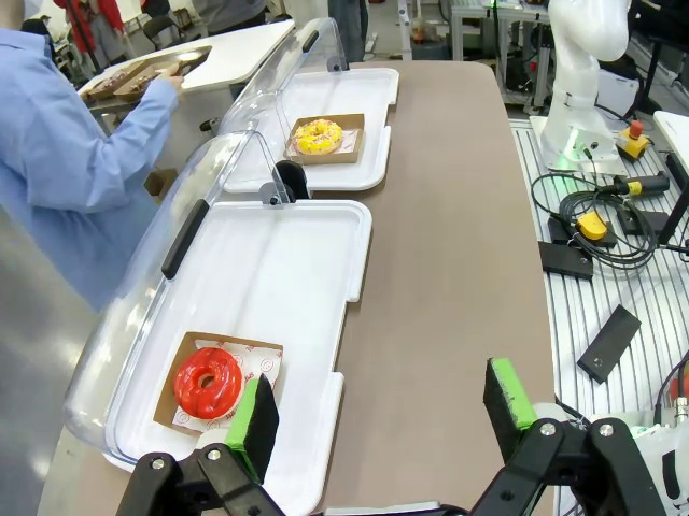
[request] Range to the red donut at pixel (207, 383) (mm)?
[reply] 426 millimetres.
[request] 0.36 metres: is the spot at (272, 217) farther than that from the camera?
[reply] Yes
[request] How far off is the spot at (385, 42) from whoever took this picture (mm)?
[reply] 3164 millimetres, roughly.
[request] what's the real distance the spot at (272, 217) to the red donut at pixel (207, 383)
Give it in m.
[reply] The distance is about 0.285 metres.
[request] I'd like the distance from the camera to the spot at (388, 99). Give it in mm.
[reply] I'd estimate 841 millimetres.
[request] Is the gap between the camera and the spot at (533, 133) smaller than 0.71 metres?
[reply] No
